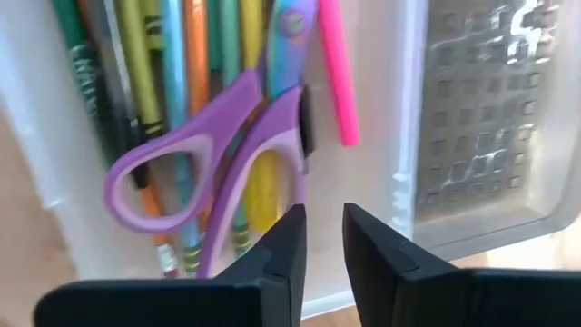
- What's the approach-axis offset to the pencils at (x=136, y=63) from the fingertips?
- Along the gripper's pointing direction, the pencils at (x=136, y=63) lies ahead of the fingertips by 1.7 cm.
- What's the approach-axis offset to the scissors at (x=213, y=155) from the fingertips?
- Along the gripper's pointing direction, the scissors at (x=213, y=155) lies ahead of the fingertips by 0.5 cm.
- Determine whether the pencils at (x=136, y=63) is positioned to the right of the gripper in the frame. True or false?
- False
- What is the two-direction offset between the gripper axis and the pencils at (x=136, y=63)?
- The in-plane displacement from the gripper axis to the pencils at (x=136, y=63) amounts to 6.8 cm left and 5.3 cm up.
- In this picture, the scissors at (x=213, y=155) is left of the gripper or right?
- From the hand's current position, the scissors at (x=213, y=155) is to the left.
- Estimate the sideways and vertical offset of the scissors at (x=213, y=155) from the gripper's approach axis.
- In the gripper's own frame, pointing the fingers straight at the scissors at (x=213, y=155) calls for a shift of 3.9 cm left and 2.1 cm up.
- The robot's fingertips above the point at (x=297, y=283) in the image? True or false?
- True.
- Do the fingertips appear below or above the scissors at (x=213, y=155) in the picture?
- The fingertips appear below the scissors at (x=213, y=155) in the picture.
